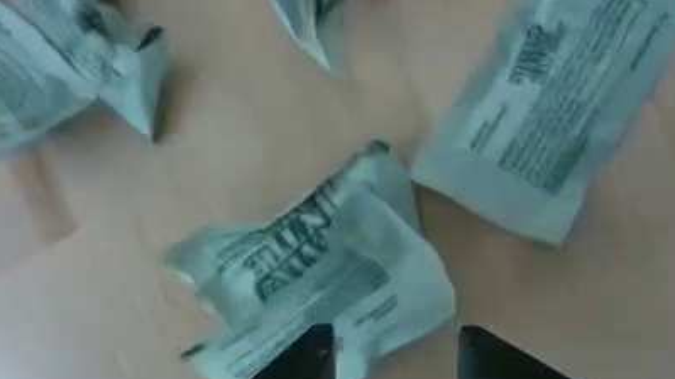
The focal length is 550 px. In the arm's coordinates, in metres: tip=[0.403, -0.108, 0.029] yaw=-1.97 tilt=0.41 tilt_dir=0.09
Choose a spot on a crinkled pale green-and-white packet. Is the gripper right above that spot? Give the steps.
Crinkled pale green-and-white packet: at (315, 283)
Spot straight below the gripper: (400, 346)
Error right in the picture ≈ -0.018 m
Error up in the picture ≈ 0.013 m
Picture right, in the arm's axes = (cos(yaw), sin(yaw)) = (cos(-1.97), sin(-1.97)) = (-0.389, -0.921)
Picture up, in the arm's axes = (-sin(yaw), cos(yaw)) = (0.921, -0.389)
Move = error right × picture right + error up × picture up = -0.018 × (-0.389, -0.921) + 0.013 × (0.921, -0.389) = (0.019, 0.012) m
Target = tip + move = (0.403, -0.108) + (0.019, 0.012) = (0.422, -0.096) m
Length of the move = √(0.019² + 0.012²) = 0.022 m
Lined up (within 0.02 m)? 0.022 ≥ 0.02, so no
